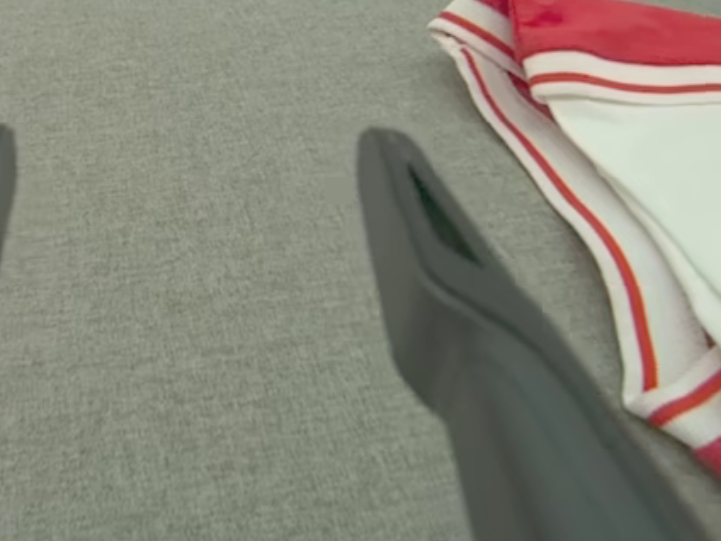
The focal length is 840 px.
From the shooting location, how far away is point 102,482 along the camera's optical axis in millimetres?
192

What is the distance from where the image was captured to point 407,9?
0.360 metres

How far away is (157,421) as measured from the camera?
204mm

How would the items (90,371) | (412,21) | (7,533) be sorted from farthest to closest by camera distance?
(412,21), (90,371), (7,533)

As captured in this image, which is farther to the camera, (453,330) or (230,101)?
(230,101)

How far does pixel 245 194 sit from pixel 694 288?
12.3cm

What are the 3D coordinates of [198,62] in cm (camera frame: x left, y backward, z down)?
(6.1, -31.2, -8.0)

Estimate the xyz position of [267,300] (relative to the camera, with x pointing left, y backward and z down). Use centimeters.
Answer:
(2.5, -23.3, 0.8)

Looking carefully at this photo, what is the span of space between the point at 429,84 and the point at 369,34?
42 mm

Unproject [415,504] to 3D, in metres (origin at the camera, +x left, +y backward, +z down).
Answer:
(-0.011, -0.203, 0.050)

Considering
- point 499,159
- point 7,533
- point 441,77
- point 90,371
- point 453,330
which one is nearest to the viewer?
point 453,330

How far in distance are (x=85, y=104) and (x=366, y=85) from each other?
4.11 inches

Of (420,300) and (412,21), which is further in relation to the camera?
(412,21)

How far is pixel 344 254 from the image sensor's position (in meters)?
0.248

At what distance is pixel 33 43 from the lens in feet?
1.036

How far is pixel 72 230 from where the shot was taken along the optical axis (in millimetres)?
241

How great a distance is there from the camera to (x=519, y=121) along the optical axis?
0.296 meters

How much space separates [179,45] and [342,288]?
0.141 metres

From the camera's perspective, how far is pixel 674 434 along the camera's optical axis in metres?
0.225

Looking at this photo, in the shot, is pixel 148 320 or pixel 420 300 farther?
pixel 148 320

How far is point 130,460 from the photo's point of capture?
7.76 inches

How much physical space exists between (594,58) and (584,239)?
0.207ft
